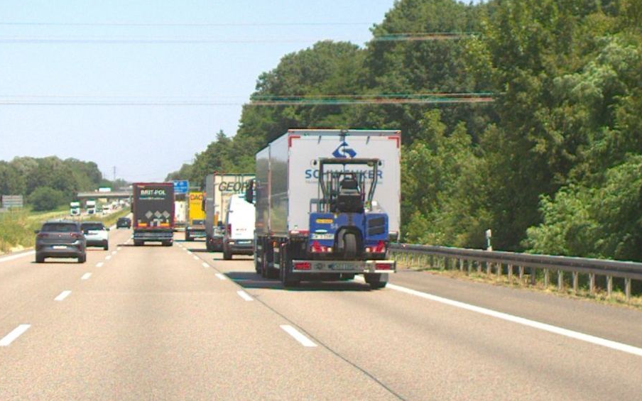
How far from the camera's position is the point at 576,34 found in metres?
75.8

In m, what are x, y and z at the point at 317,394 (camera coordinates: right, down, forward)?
(-0.03, 1.67, 21.18)

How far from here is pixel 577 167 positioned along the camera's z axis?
73.4 meters

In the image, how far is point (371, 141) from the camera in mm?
54192

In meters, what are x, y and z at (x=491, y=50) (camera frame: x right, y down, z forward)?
(5.23, -4.60, 75.69)

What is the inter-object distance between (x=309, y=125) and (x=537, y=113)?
23.0m

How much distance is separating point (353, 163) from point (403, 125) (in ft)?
4.55

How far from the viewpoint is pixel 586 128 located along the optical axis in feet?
238

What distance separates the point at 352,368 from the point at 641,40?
40.3m

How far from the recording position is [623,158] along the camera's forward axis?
64.2 metres

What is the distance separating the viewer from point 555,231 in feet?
232

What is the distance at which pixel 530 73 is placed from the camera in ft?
250

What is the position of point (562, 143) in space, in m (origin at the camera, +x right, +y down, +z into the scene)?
(7.08, -1.66, 72.19)

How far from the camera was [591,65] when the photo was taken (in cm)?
7291

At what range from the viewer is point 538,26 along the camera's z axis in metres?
74.8
